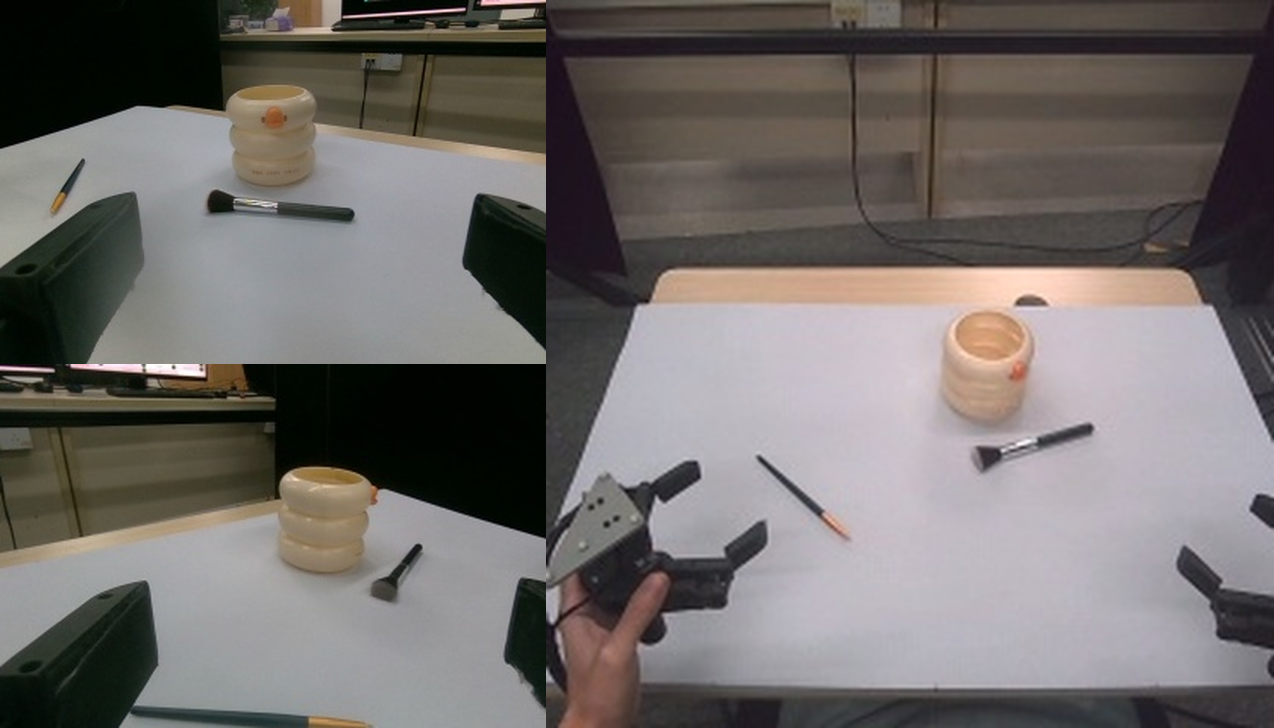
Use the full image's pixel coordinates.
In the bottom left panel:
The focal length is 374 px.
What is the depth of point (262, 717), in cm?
23.0
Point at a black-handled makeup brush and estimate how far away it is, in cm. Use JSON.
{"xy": [397, 573], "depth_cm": 40.3}
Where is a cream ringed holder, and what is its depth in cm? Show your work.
Position in the image: (324, 519)
Opposite edges: (279, 520), (368, 520)
Size in pixels = 368 - 279 = 89 px
True size: about 9.7 cm
Distance = focal length * true size / size in pixels = 374 * 9.7 / 89 = 40.8 cm
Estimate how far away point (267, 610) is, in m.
0.343
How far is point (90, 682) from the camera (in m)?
0.063
